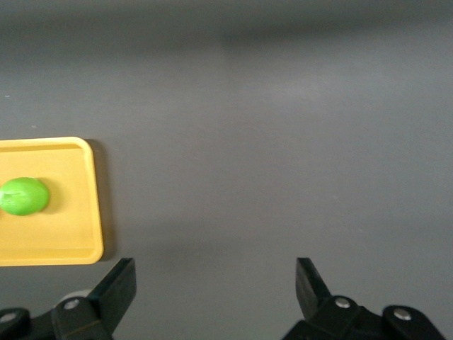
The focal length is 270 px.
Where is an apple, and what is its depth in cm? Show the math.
Pixel: (23, 197)
Edges: (24, 177), (24, 215)
Apparent span = 215 - 177 = 38 px
Physical span ≈ 7.6 cm
Depth = focal length · physical span / apparent span = 270 · 7.6 / 38 = 54.0 cm
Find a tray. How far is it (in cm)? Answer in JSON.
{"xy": [85, 206], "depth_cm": 57.9}
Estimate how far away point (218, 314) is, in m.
0.593
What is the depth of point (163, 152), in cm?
55.6
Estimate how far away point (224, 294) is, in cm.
58.6
